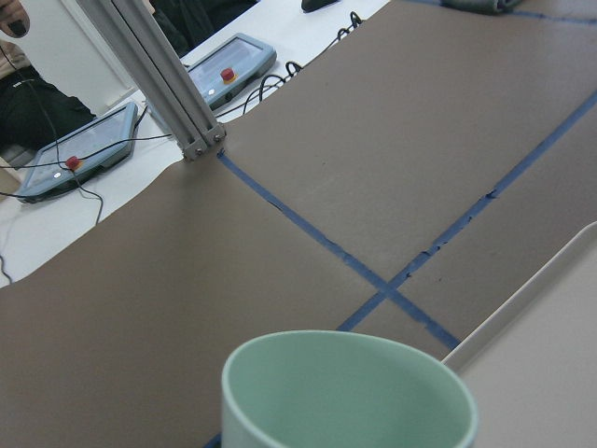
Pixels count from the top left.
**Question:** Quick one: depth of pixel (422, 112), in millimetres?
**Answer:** 506mm.

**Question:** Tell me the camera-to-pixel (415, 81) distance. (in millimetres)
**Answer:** 553mm.

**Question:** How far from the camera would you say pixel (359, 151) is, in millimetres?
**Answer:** 503mm.

